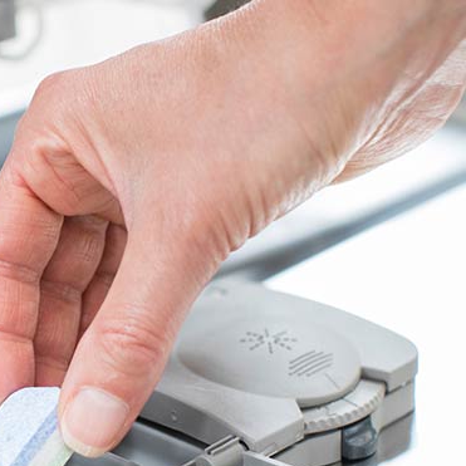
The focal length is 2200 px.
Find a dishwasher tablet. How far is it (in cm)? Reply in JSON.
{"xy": [11, 459], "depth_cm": 46.1}
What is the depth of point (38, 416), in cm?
47.2
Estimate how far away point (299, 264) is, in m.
0.655
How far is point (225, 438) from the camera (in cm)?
49.6
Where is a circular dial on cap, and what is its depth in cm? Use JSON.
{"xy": [273, 358], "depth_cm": 53.5}
